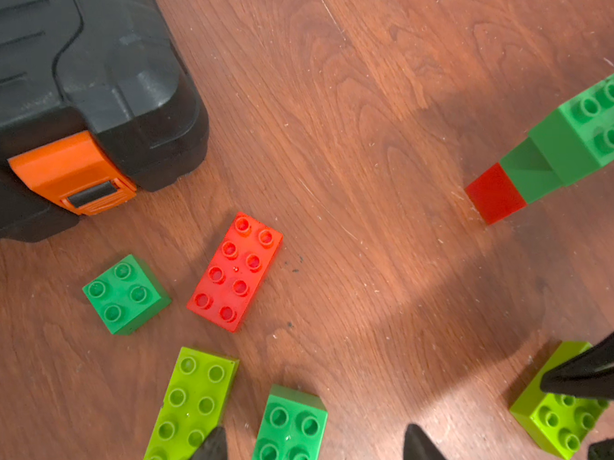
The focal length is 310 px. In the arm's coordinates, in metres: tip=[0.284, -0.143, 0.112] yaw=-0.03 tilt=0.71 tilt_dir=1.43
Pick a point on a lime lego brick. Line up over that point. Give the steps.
Lime lego brick: at (192, 409)
Spot straight below the gripper: (305, 393)
Offset right in the picture ≈ -0.063 m
Offset up in the picture ≈ -0.007 m
Picture right, in the arm's axes = (cos(yaw), sin(yaw)) = (cos(-0.03), sin(-0.03)) = (1.000, -0.030)
Picture up, in the arm's axes = (-sin(yaw), cos(yaw)) = (0.030, 1.000)
Move = offset right · picture right + offset up · picture up = -0.063 · (1.000, -0.030) + (-0.007) · (0.030, 1.000) = (-0.063, -0.005) m
Goal = tip + move = (0.284, -0.143) + (-0.063, -0.005) = (0.221, -0.148) m
Length of the move = √((-0.063)² + (-0.005)²) = 0.063 m
Lined up before moving (within 0.02 m)? 0.063 ≥ 0.02, so no
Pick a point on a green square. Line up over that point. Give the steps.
Green square: at (128, 296)
Spot straight below the gripper: (305, 393)
Offset right in the picture ≈ -0.104 m
Offset up in the picture ≈ 0.051 m
Picture right, in the arm's axes = (cos(yaw), sin(yaw)) = (cos(-0.03), sin(-0.03)) = (1.000, -0.030)
Picture up, in the arm's axes = (-sin(yaw), cos(yaw)) = (0.030, 1.000)
Move = offset right · picture right + offset up · picture up = -0.104 · (1.000, -0.030) + 0.051 · (0.030, 1.000) = (-0.102, 0.054) m
Goal = tip + move = (0.284, -0.143) + (-0.102, 0.054) = (0.182, -0.089) m
Length of the move = √((-0.102)² + 0.054²) = 0.115 m
Lined up before moving (within 0.02 m)? 0.115 ≥ 0.02, so no
